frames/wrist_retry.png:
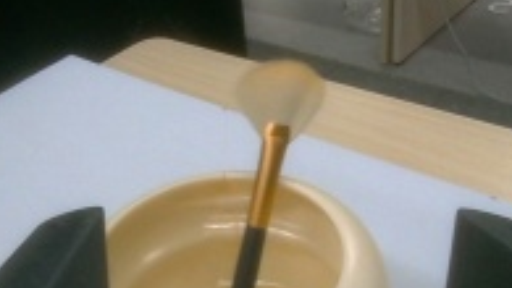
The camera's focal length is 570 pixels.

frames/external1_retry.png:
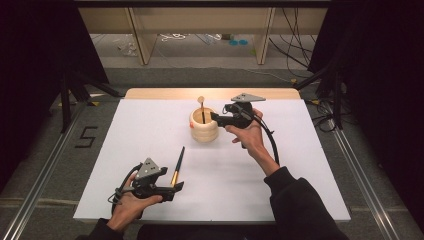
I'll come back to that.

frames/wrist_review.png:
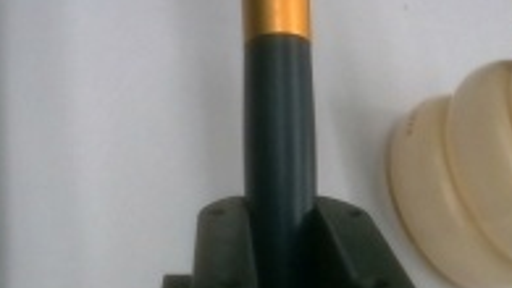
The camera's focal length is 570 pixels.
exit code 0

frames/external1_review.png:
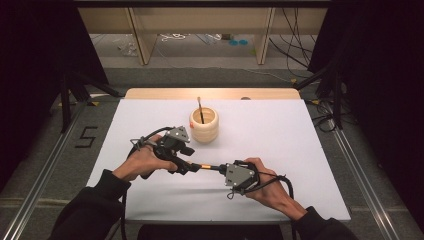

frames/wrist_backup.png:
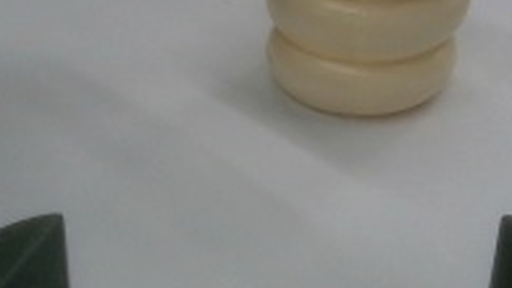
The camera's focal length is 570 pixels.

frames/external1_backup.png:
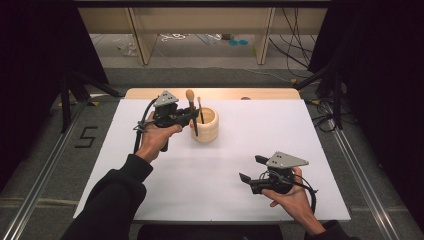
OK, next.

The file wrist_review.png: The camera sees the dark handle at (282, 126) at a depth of 0.3 feet.
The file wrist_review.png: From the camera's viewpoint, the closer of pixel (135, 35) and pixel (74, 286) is pixel (74, 286).
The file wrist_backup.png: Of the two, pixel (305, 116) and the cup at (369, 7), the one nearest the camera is the cup at (369, 7).
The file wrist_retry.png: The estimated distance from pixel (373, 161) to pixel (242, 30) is 3.5 feet.
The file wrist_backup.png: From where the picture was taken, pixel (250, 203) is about 0.9 feet away.
